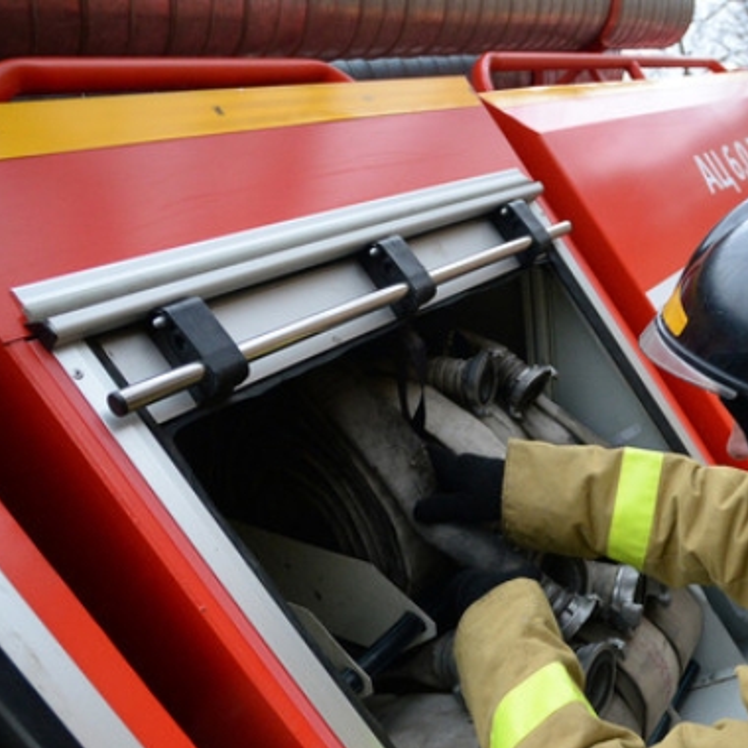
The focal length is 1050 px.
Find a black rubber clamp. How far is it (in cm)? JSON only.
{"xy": [199, 345], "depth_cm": 88.6}
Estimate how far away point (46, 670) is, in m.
0.746
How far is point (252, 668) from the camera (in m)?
0.862
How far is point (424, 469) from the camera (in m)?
1.270
